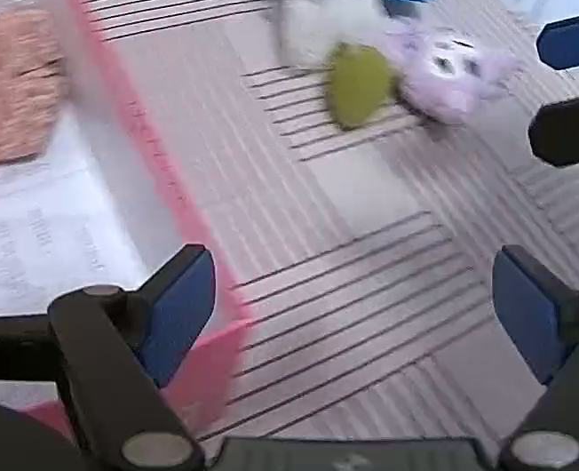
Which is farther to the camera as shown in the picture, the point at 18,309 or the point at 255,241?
the point at 255,241

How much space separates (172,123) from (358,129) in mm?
118

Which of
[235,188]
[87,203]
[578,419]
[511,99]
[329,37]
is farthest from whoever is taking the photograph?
[511,99]

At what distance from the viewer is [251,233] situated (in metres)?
0.361

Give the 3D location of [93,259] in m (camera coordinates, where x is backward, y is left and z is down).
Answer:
(-0.330, 0.100, 0.014)

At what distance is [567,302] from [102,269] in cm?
26.5

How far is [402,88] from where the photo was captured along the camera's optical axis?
0.424 m

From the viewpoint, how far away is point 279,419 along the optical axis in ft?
1.008

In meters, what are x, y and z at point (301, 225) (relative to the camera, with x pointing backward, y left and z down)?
(-0.370, -0.007, -0.006)

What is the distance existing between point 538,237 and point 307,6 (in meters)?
0.210

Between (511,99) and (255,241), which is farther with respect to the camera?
(511,99)

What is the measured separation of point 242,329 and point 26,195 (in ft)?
0.620

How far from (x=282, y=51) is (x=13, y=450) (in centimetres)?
40.0

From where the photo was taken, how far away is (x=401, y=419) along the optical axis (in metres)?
0.316

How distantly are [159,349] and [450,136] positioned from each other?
0.351 metres

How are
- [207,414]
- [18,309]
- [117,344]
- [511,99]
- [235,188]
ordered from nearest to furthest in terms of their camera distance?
[117,344], [207,414], [18,309], [235,188], [511,99]

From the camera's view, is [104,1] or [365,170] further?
[104,1]

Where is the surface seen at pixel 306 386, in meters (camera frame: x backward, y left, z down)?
(-0.319, -0.007, 0.074)

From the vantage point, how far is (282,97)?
421mm

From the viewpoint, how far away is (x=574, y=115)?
0.168 metres

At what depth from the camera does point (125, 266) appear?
33.2 centimetres

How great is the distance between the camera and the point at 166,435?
0.233 feet

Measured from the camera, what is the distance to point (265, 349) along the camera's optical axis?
32.6 centimetres
